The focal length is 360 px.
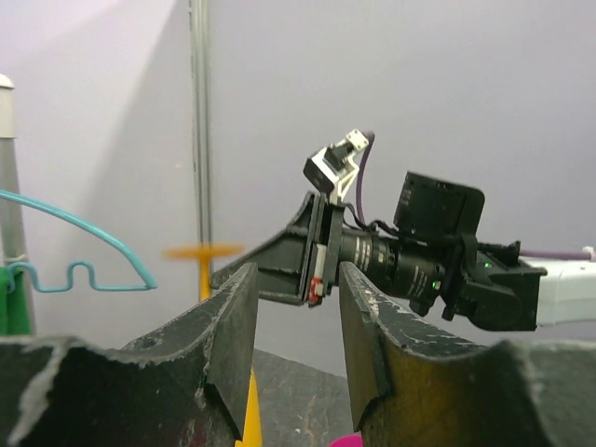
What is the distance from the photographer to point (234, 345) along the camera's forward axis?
0.305 ft

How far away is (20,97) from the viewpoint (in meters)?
0.552

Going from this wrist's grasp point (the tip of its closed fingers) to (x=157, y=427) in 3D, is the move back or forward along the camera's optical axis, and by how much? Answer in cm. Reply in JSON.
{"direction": "back", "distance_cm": 9.6}

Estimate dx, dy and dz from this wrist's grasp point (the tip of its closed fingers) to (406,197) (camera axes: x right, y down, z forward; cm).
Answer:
(9.6, -4.2, 18.1)

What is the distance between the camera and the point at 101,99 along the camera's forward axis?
667 mm

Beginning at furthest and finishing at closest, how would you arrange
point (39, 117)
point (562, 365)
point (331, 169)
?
point (39, 117)
point (331, 169)
point (562, 365)

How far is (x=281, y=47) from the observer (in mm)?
784

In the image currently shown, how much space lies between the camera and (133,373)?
4.4cm

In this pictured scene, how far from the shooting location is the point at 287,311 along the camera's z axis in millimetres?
907

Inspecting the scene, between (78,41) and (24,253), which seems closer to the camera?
(24,253)

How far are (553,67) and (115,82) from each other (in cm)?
77.7

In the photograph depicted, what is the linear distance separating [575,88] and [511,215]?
226mm

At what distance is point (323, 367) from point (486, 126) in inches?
25.34

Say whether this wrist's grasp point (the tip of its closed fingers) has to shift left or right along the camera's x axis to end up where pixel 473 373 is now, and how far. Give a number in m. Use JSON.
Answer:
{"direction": "right", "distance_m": 0.021}

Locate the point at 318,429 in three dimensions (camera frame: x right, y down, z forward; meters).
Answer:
(0.026, 0.372, 0.649)

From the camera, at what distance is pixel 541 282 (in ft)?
1.044

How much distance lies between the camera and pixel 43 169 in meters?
0.589

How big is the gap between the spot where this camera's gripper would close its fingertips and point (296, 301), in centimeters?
16.4

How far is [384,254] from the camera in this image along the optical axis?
32.8 centimetres

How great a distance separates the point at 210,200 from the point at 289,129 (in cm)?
28.8

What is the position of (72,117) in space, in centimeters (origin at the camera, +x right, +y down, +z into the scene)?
(-40.1, -18.2, 62.3)

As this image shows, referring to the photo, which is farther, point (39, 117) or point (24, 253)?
point (39, 117)

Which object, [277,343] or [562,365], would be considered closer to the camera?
[562,365]

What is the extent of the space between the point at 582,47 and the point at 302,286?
610 mm

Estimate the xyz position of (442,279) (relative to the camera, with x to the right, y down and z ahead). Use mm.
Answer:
(128, 52, 333)

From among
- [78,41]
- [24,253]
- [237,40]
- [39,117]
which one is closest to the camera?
[24,253]

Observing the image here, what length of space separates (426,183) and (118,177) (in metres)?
0.626
